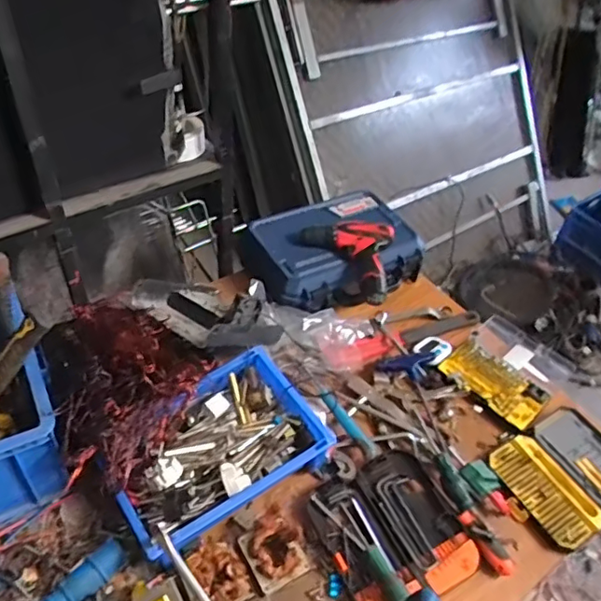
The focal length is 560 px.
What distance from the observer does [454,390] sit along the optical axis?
3.519 feet

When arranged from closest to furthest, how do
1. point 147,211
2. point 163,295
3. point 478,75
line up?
point 163,295 < point 147,211 < point 478,75

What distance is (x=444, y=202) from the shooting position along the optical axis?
7.934ft

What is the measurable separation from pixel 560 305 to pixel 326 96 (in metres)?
1.33

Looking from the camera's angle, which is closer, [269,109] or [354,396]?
[354,396]

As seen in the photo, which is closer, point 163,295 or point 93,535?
point 93,535

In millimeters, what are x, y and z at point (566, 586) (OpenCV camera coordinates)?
(763, 822, 1617)

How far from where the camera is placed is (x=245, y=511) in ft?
2.91

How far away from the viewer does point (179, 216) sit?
1.65 meters

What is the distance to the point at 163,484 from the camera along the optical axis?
31.26 inches

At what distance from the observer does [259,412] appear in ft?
2.98

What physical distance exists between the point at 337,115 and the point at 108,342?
1458mm

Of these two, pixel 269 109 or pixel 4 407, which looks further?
pixel 269 109

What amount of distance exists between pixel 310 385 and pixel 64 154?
23.49 inches

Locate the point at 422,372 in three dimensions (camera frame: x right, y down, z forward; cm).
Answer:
(23.5, 14.0, 108.6)

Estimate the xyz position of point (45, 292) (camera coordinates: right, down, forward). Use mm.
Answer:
(-607, -19, 1338)

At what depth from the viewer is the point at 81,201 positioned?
42.11 inches

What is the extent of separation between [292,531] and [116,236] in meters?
0.94

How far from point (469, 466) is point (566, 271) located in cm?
187.6

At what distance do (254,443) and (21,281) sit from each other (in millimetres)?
787

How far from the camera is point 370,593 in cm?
79.1

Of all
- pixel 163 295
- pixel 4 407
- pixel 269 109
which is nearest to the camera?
pixel 4 407

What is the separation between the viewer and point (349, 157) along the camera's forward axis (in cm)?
207.6
